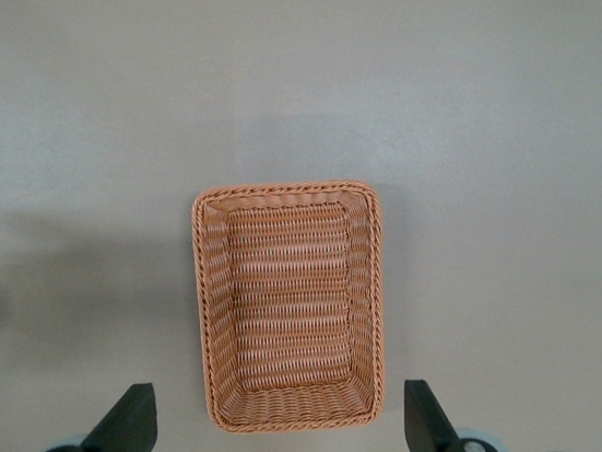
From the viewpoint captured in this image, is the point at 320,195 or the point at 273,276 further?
the point at 273,276

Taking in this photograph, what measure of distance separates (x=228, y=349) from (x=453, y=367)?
0.340 meters

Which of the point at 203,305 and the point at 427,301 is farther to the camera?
the point at 427,301

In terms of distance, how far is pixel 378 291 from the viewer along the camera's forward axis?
560 mm

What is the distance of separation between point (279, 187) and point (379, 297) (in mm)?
196

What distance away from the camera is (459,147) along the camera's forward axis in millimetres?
597

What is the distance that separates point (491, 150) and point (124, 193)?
1.725ft

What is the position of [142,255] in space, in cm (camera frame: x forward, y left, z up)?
(61.4, 22.9, -4.3)

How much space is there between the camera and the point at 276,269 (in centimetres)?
61.4

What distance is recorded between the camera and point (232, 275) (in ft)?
2.018

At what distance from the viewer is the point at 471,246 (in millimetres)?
613

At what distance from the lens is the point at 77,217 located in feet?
1.994

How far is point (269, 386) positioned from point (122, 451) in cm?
54.5

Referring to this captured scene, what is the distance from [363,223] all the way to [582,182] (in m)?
0.333

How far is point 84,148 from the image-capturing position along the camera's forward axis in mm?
597

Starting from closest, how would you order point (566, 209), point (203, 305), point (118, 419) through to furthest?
1. point (118, 419)
2. point (203, 305)
3. point (566, 209)

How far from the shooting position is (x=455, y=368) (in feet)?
2.079

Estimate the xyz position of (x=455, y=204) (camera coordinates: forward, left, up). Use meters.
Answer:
(0.606, -0.222, 0.031)

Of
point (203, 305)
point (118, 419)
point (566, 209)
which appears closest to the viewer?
point (118, 419)

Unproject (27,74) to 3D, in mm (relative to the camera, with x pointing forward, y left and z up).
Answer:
(586, 375, 207)

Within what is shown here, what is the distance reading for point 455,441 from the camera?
4.36 inches

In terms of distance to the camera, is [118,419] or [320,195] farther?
[320,195]

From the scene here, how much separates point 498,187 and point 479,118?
0.336 feet
